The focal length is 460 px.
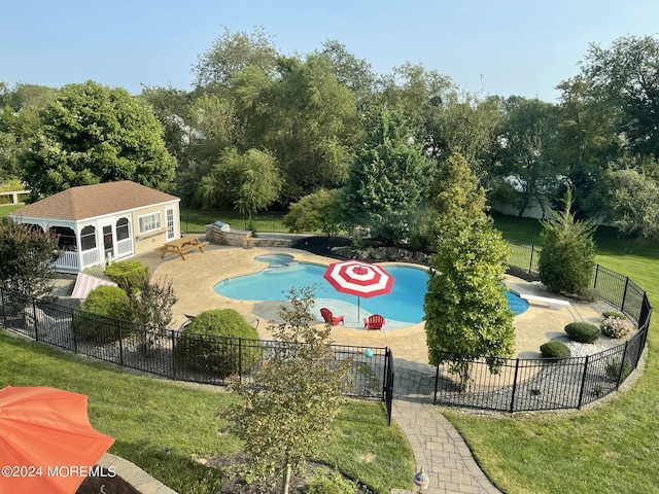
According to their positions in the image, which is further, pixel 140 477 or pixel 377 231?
pixel 377 231

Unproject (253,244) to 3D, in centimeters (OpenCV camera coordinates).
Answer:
(-479, -16, 2911)

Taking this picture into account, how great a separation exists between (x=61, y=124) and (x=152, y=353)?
23183 millimetres

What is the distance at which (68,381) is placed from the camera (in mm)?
10859

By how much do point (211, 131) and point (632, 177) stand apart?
32.4 metres

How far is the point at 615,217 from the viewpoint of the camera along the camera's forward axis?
31859 mm

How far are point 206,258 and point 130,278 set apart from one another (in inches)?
327

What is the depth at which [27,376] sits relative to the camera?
1098cm

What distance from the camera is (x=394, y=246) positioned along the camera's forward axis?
27828 mm

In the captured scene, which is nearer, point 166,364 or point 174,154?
point 166,364

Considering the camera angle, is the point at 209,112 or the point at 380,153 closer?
the point at 380,153

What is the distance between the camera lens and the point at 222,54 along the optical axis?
50.8 meters

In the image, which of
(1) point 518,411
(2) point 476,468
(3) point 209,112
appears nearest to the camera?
(2) point 476,468

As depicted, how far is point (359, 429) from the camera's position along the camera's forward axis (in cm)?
961

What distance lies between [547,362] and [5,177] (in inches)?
2105

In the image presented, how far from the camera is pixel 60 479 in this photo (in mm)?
5066

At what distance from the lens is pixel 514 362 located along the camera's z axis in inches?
514

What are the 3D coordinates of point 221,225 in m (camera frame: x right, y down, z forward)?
(-6.95, -1.36, 29.73)

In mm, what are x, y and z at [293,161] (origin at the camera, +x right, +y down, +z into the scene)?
(-3027, -7327, 39219)

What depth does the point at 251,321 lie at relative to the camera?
15945 mm

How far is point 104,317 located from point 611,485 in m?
12.2

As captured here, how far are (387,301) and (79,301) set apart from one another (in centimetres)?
1254

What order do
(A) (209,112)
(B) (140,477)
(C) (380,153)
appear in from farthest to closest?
(A) (209,112), (C) (380,153), (B) (140,477)
